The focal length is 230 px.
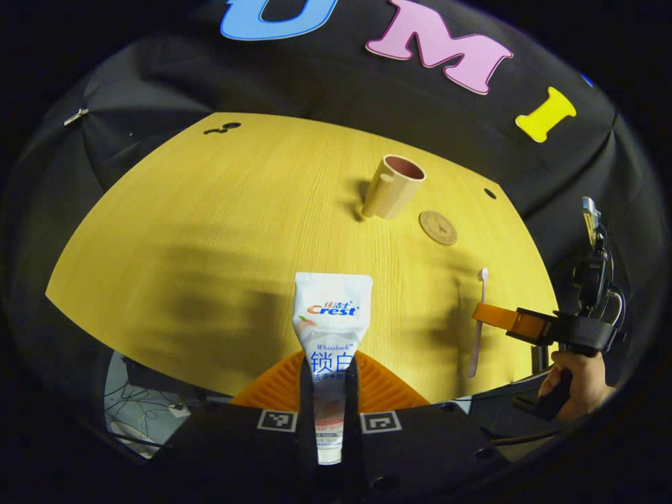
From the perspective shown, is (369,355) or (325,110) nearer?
(369,355)

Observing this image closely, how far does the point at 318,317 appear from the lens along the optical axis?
0.123 meters

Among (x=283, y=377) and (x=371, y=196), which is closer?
(x=283, y=377)

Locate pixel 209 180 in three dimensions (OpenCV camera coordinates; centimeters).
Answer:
(-23.4, -15.4, 35.0)

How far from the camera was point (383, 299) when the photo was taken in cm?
29.6

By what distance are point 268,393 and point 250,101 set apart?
764 millimetres

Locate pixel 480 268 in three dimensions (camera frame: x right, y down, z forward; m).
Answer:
(0.294, 0.035, 0.387)

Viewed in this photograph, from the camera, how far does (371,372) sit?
0.362ft

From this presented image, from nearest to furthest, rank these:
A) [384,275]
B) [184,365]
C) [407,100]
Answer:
[184,365] → [384,275] → [407,100]

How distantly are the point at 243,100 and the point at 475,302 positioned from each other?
2.739ft

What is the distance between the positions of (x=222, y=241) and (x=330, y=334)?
0.239 metres

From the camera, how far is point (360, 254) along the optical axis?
332 mm

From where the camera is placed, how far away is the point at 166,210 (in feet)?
0.954

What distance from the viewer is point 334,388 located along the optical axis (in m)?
0.109

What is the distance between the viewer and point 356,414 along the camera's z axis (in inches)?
2.79

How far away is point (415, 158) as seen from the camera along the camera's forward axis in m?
0.591

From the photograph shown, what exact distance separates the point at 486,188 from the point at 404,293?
2.098 ft

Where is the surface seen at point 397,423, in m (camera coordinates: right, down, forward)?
(0.024, 0.073, 0.058)

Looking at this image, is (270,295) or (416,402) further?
(270,295)

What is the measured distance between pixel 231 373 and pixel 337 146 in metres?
0.569

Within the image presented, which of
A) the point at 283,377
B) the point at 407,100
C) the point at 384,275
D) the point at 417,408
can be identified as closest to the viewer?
the point at 417,408

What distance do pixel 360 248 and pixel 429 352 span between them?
0.666 ft

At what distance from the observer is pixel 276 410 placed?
71mm
